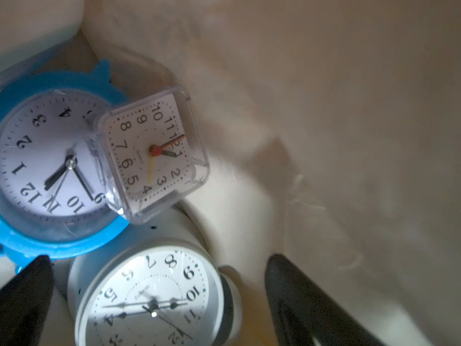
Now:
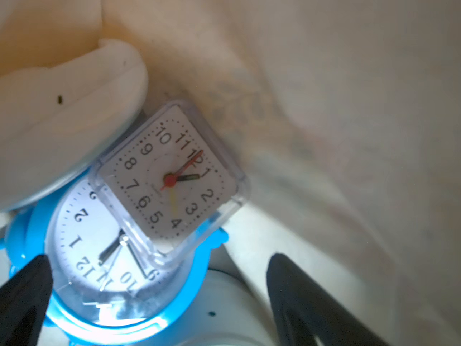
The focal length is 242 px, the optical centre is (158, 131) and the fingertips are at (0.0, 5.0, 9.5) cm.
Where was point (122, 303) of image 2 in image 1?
[69, 225]
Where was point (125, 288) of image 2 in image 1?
[72, 211]
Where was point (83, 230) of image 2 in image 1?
[27, 156]
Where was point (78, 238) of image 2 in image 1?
[21, 165]
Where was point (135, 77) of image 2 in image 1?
out of view
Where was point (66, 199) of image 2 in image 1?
[5, 125]
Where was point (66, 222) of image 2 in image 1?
[7, 148]
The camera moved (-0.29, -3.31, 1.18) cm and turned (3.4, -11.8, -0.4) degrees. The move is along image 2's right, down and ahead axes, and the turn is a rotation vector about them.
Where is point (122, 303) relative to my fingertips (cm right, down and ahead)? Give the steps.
Match in image 1: (69, 225)
Lens distortion: small
With the camera's turn undone = (69, 225) rotated by (-3.4, 11.8, 0.4) degrees = (120, 236)
Parallax in y = 236 - 303 = -67 px
Pixels from centre = 236 - 131 = 105 px
Depth = (focal length * move down - pixels from centre * move ahead) / parallax = (242 * (-3.31) - 105 * 1.18) / (-67) = (-801.02 - 123.9) / (-67) = -924.92 / (-67) = 13.8 cm
Right of the camera: about -2.1 cm
Down from the camera: about 9.2 cm
From the fingertips = (right, down, depth) - fingertips = (-2.1, 9.2, 13.8) - (0.0, 5.0, 9.5) = (-2.1, 4.2, 4.3) cm
Between the fingers? no
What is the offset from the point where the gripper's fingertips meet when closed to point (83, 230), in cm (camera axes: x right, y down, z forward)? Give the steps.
Match in image 1: (27, 156)
Lens distortion: small, but non-square pixels can throw off triangulation
Estimated depth: about 14.8 cm
Right of the camera: about -4.6 cm
Down from the camera: about 5.6 cm
From the fingertips = (right, down, depth) - fingertips = (-4.6, 5.6, 14.8) - (0.0, 5.0, 9.5) = (-4.6, 0.6, 5.3) cm
Between the fingers? no
